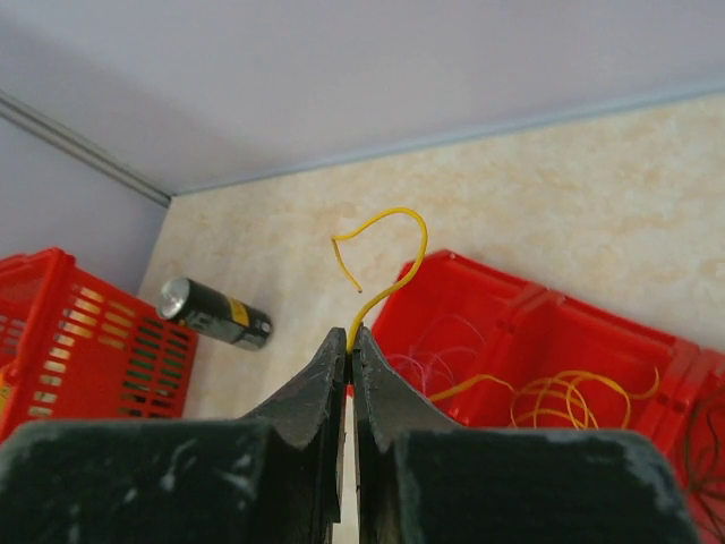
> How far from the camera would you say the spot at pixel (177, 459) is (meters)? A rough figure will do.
0.03 meters
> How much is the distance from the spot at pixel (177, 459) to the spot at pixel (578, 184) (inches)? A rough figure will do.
20 inches
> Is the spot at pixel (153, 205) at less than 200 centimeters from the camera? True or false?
true
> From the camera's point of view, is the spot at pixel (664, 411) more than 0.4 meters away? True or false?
false
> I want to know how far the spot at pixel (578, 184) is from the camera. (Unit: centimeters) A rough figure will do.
46 centimeters
